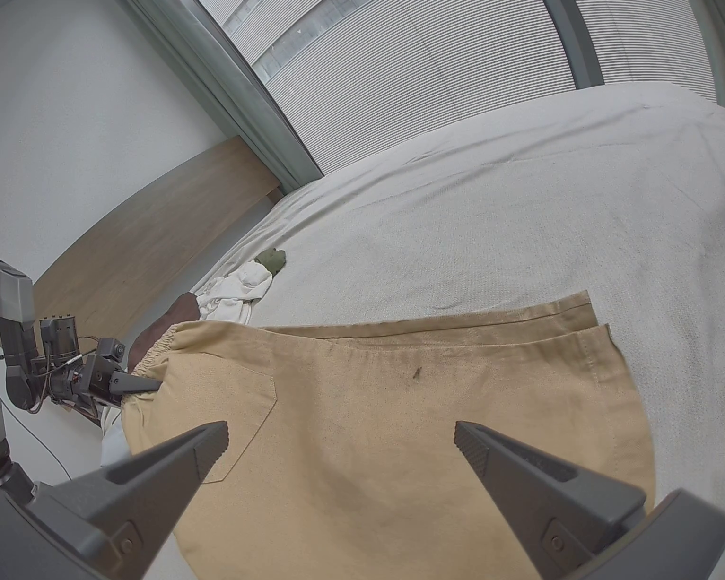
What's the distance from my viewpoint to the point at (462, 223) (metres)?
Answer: Roughly 0.295 metres.
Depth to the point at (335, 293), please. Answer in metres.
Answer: The camera is 0.326 metres from the point at (335, 293).
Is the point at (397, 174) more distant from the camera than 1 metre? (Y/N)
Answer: N
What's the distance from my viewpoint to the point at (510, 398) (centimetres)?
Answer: Estimated at 13.0 centimetres.
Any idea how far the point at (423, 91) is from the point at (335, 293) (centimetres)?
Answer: I'd say 107.3 centimetres.
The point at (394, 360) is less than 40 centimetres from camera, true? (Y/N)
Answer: Y
